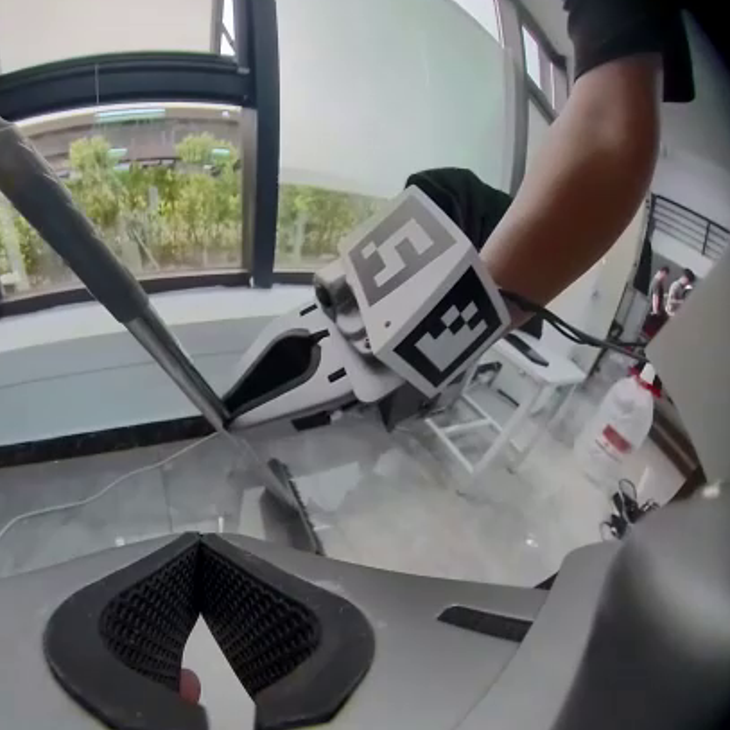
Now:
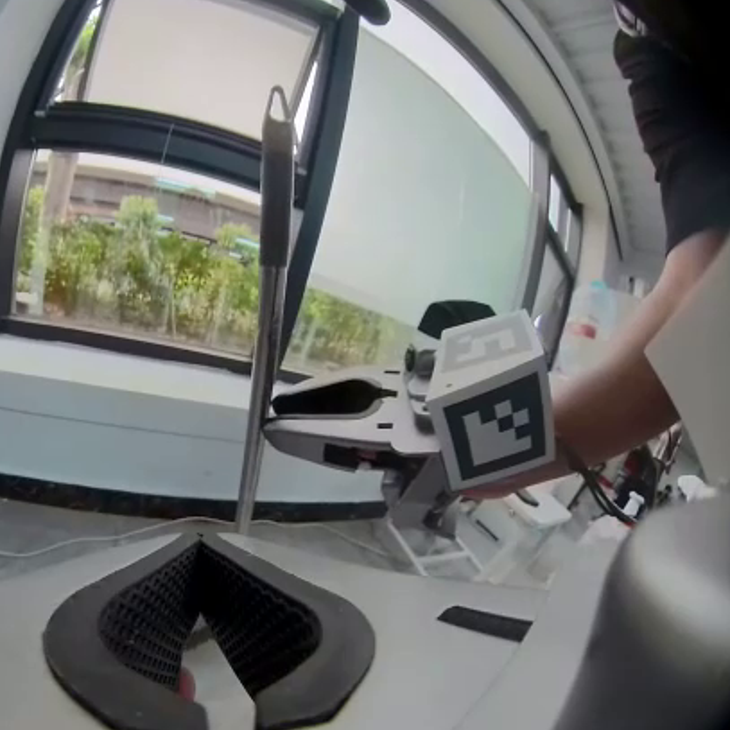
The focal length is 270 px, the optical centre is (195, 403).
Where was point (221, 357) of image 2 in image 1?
[214, 275]
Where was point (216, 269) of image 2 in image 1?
[186, 189]
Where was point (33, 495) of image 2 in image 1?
[79, 450]
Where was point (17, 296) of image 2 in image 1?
[1, 280]
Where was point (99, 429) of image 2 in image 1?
[118, 372]
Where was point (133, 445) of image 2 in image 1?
[153, 378]
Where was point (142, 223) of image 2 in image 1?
[97, 164]
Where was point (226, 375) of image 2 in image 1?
[223, 291]
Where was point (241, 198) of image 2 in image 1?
[192, 107]
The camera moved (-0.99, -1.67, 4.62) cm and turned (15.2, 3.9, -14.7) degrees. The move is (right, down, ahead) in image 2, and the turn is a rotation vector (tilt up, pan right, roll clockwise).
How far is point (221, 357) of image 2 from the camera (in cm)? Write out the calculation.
In image 1: (214, 275)
Lens distortion: too large to triangulate
Estimated depth ≈ 87.9 cm
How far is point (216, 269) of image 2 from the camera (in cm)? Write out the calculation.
In image 1: (186, 189)
Lens distortion: too large to triangulate
Estimated depth ≈ 83.3 cm
